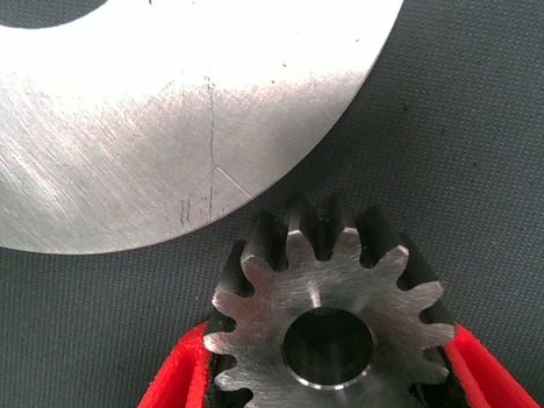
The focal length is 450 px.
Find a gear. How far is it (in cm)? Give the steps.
Location: (330, 341)
Opposite edges: (247, 389), (406, 263)
Apparent span = sqrt((406 - 247)**2 + (389 - 263)**2) = 203 px
Real span ~ 3.4 cm
Depth = focal length * real span / apparent span = 450 * 3.4 / 203 = 7.5 cm
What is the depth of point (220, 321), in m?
0.076
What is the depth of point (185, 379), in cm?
7.8
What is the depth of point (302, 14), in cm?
8.0
